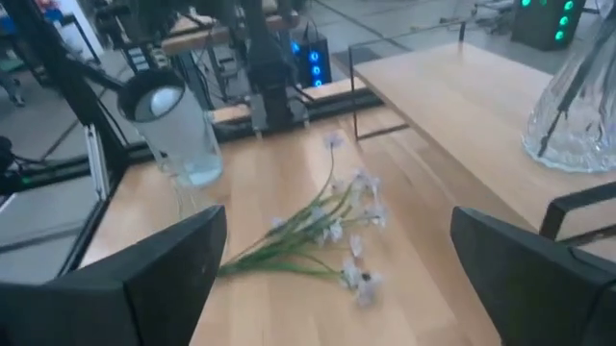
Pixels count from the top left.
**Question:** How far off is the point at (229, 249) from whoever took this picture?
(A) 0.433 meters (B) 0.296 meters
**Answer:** A

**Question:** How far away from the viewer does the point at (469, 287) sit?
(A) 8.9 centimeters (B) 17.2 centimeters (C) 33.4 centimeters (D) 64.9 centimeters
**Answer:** C

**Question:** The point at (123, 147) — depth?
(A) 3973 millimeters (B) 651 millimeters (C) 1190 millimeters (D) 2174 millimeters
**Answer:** B

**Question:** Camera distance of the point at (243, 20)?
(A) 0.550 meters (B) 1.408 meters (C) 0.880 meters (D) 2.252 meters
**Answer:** A

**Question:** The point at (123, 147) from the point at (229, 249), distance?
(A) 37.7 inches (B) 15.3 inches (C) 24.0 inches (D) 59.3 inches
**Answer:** B

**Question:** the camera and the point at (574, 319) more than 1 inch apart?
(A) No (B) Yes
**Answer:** B

